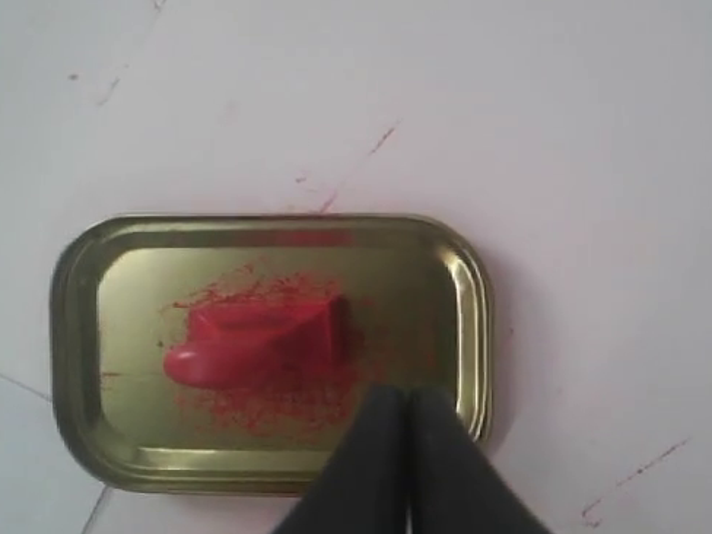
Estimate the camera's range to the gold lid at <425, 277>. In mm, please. 216 millimeters
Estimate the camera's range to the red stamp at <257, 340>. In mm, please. 221 millimeters
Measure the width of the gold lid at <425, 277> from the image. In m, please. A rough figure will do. 0.09 meters
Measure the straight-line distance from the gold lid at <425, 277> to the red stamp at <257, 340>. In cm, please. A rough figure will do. 6 centimeters
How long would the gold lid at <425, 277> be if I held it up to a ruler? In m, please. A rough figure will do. 0.14 meters
